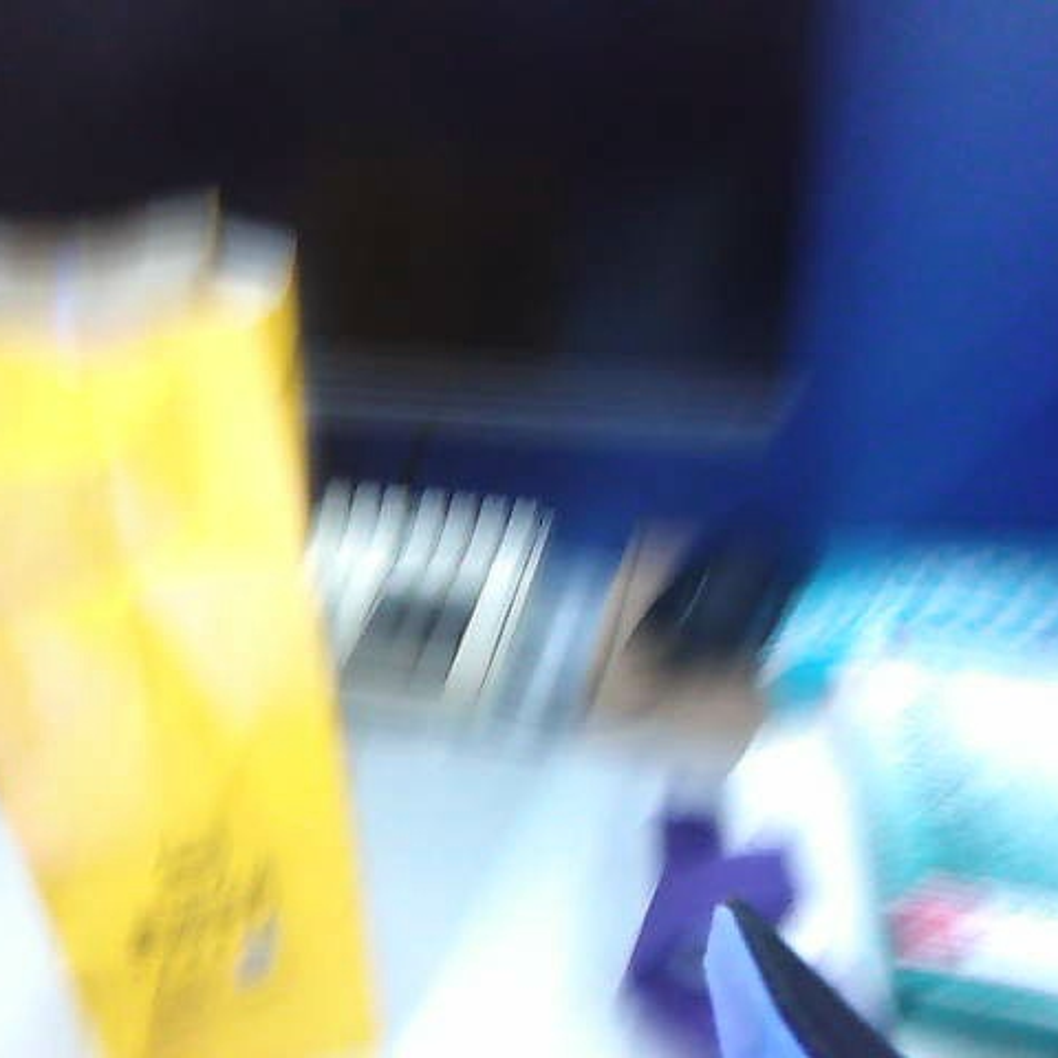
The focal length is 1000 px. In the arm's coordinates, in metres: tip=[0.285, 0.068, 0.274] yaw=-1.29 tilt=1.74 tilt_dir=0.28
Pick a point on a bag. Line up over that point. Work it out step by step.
Bag: at (157, 664)
Going straight down, the gripper lands: below the image
Gap right in the image ~ -0.069 m
Gap up in the image ~ 0.161 m
Image right, in the arm's axes = (cos(yaw), sin(yaw)) = (cos(-1.29), sin(-1.29)) = (0.277, -0.961)
Image up, in the arm's axes = (-sin(yaw), cos(yaw)) = (0.961, 0.277)
Move = gap right * image right + gap up * image up = -0.069 * (0.277, -0.961) + 0.161 * (0.961, 0.277) = (0.136, 0.111) m
Target = tip + move = (0.285, 0.068) + (0.136, 0.111) = (0.421, 0.179) m
Length of the move = sqrt(0.136**2 + 0.111**2) = 0.176 m
Lined up before moving (within 0.02 m)? 0.176 >= 0.02, so no
